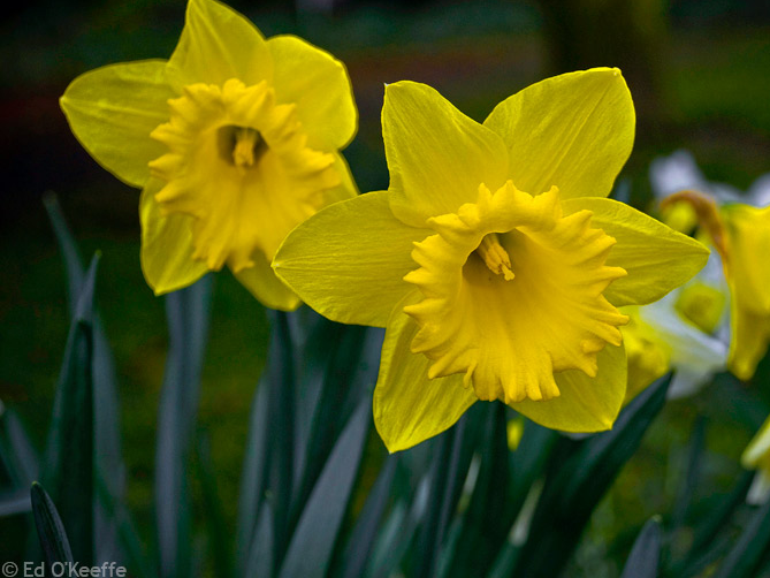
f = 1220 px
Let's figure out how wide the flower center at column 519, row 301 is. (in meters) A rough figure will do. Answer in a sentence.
The width of the flower center at column 519, row 301 is 0.05 meters.
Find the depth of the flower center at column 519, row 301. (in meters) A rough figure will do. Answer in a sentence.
The distance from the camera to the flower center at column 519, row 301 comes out to 0.30 meters.
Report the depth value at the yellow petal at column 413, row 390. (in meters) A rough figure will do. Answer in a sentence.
The range from the camera to the yellow petal at column 413, row 390 is 0.28 meters.
